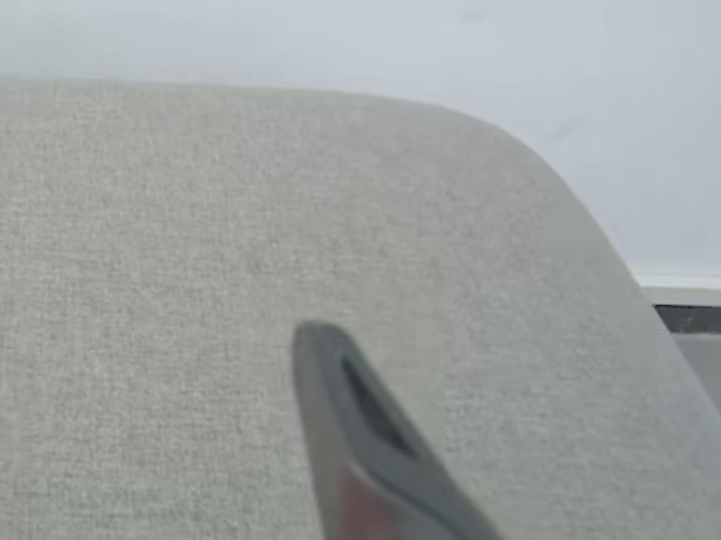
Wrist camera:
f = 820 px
- Which is more close to camera, the surface at <433, 289> or the surface at <2, 388>?
- The surface at <2, 388>.
- Verify: the surface at <67, 50> has smaller depth from the camera than the surface at <338, 462>.
- Nope.
- Give the depth of the surface at <503, 492> relative to the camera. A rough figure will do.
- Approx. 278 mm.
- Can you see whether the surface at <96, 411> or the surface at <280, 146> is farther from the camera?
- The surface at <280, 146>.
- what is distance between the surface at <96, 411> and the surface at <2, 388>
A rough figure will do.
- Approx. 31 mm.
- how far away is the surface at <338, 462> from the surface at <433, 289>
A rough figure will do.
- Approx. 249 mm.
